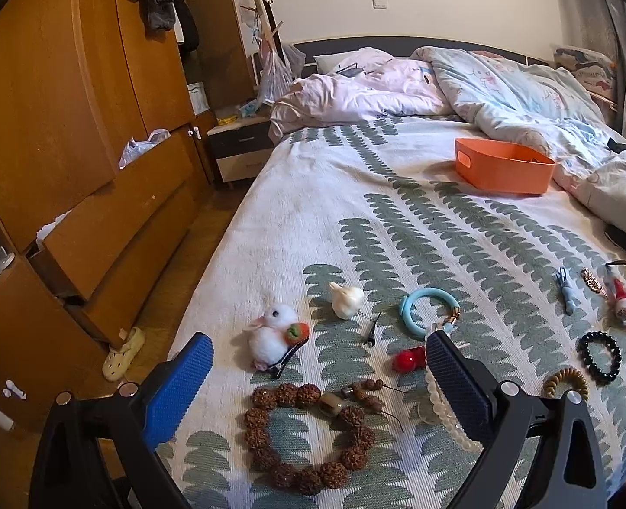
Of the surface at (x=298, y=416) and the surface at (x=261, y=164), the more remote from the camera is the surface at (x=261, y=164).
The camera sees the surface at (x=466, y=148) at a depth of 386 mm.
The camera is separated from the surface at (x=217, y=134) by 1451 mm.
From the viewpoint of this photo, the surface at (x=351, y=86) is 859 mm away.
